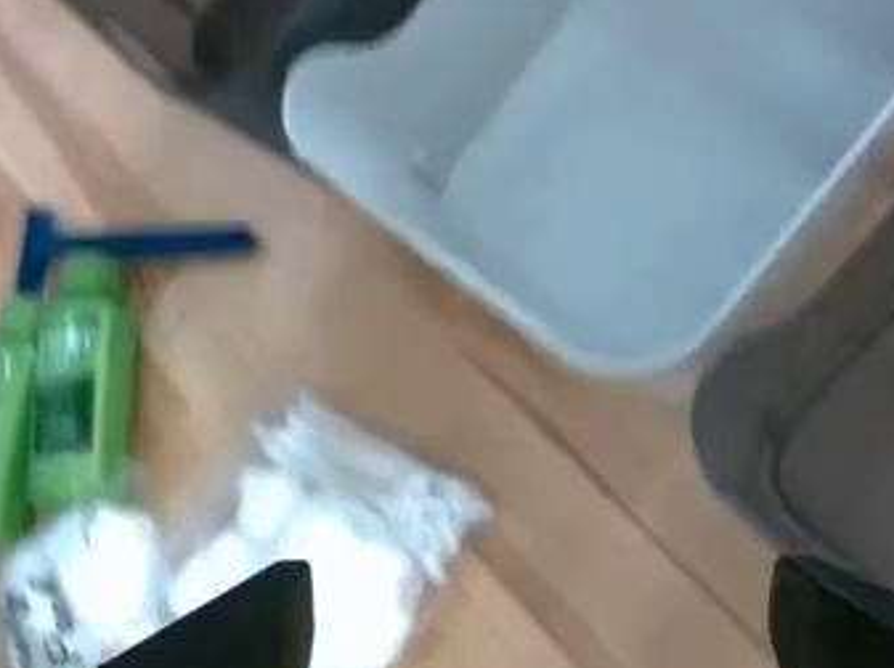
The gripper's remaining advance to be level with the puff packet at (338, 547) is 5.8 inches.
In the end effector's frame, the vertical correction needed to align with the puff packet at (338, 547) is 2.5 inches down.
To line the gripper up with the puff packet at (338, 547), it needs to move 2.2 inches to the left.
